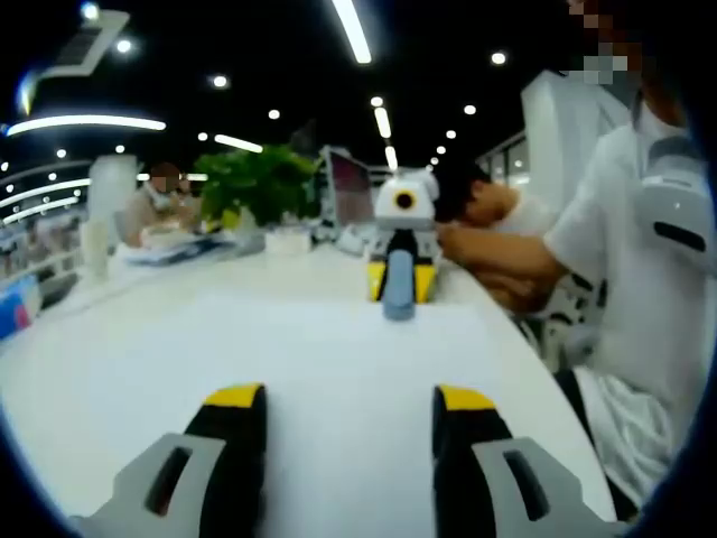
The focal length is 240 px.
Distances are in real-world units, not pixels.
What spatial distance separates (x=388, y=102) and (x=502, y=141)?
2.879m

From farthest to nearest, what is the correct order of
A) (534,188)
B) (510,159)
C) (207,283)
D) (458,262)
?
(510,159)
(534,188)
(458,262)
(207,283)

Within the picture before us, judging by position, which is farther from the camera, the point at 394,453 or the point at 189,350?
the point at 189,350

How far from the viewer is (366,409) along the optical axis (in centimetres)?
11.1

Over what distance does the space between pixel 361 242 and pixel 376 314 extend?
28.1 centimetres

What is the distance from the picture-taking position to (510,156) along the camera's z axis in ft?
12.952

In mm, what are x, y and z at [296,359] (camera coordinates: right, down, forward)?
(-43, 55, 153)

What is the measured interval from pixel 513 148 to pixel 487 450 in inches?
220.86

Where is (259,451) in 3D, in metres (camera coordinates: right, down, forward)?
(-0.040, 0.070, 0.072)

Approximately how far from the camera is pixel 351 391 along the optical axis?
0.125 m

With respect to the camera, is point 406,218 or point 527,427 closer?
point 527,427

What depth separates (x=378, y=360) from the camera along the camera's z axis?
15.4cm

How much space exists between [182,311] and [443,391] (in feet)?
0.840

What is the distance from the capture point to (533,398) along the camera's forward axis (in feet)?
0.336

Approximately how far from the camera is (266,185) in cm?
44.4

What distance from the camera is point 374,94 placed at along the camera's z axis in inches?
123.69

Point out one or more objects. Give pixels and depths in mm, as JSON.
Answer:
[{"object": "green plant", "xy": [258, 185], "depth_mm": 435}, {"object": "punch", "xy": [398, 286], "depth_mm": 195}]

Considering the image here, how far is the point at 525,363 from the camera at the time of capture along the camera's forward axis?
0.449 feet
